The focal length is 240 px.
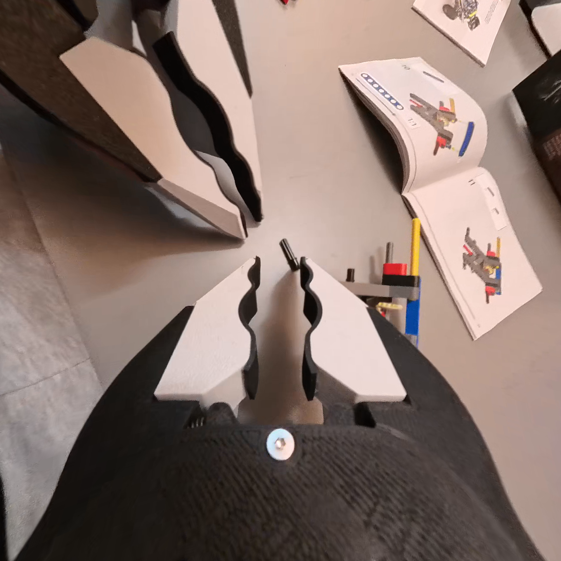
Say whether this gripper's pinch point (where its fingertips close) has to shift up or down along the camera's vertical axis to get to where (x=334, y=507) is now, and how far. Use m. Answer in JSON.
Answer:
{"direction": "down", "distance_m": 0.054}

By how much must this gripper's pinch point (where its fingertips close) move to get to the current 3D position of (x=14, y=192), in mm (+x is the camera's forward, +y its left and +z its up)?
(26, 201, 52)

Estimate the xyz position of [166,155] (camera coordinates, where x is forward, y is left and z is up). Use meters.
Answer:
(0.098, 0.047, 0.052)

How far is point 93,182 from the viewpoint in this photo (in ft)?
0.47

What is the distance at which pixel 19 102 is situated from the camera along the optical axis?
0.14 metres

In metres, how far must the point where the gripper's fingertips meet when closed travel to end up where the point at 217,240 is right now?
0.04

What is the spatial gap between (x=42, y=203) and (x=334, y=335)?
0.18 meters

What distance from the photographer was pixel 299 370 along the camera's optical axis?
0.511 feet

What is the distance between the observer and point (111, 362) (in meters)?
0.13

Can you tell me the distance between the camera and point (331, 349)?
0.07m

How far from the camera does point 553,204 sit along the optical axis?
0.26 meters

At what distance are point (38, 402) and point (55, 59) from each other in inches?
8.26

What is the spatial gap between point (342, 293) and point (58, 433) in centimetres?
22.3

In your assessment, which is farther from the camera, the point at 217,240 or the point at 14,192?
the point at 14,192

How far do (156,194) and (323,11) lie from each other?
0.784ft

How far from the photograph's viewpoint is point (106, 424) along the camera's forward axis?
5.6cm

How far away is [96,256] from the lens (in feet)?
0.45

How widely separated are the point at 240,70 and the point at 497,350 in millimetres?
273

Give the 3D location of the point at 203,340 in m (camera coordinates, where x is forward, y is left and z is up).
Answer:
(0.079, 0.026, -0.020)

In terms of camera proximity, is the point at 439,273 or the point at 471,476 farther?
the point at 439,273

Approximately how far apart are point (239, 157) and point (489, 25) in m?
0.39

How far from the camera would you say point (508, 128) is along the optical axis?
259 millimetres

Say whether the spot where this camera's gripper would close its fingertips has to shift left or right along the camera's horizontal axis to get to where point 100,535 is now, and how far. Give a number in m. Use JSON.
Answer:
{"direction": "left", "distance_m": 0.029}

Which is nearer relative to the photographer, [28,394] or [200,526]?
[200,526]

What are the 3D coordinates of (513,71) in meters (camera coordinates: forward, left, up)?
(0.281, -0.278, 0.249)

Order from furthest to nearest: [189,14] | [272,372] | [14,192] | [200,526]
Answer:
1. [14,192]
2. [272,372]
3. [189,14]
4. [200,526]

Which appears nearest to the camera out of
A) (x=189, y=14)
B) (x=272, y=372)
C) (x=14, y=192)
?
(x=189, y=14)
